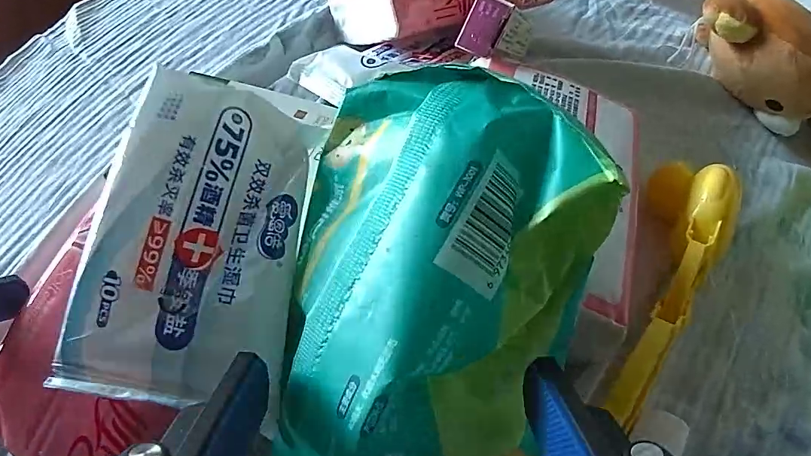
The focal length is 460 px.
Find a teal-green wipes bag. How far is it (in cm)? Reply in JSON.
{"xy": [465, 206], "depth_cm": 10.6}
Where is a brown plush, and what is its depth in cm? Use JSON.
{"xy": [758, 44], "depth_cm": 20.9}
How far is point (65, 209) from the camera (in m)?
0.20
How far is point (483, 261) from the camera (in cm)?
10.6
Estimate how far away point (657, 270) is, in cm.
19.9
